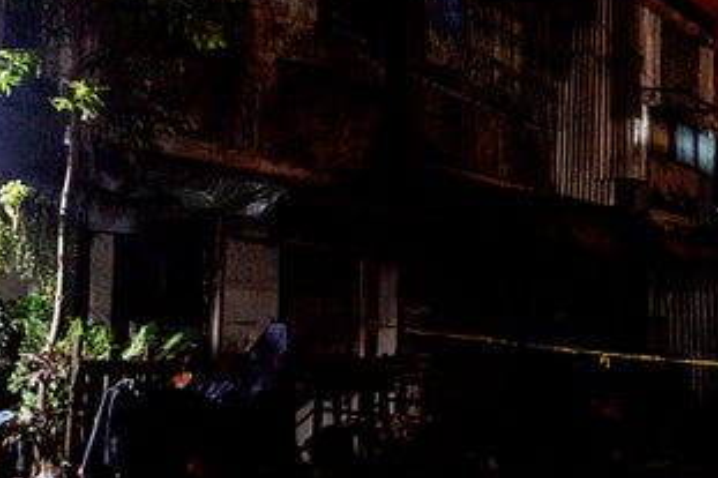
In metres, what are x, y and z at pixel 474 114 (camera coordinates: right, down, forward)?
(2.40, -2.61, 18.40)

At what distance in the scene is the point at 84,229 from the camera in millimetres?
10741

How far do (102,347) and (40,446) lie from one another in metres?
1.45

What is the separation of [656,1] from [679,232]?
6255 mm

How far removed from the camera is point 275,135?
13868 millimetres

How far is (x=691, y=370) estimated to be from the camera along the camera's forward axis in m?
24.2

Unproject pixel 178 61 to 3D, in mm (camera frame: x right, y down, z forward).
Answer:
(-2283, -2230, 10704)

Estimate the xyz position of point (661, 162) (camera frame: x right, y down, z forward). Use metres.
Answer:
(7.97, -1.99, 23.42)

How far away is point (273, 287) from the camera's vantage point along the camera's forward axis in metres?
13.3

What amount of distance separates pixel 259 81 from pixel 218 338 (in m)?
4.26

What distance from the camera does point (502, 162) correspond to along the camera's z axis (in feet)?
63.6

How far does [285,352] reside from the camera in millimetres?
8709

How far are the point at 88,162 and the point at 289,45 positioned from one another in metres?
4.91

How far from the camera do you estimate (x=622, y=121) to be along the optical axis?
22247 mm

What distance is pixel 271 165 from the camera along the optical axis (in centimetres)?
1339

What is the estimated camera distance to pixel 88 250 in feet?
35.6
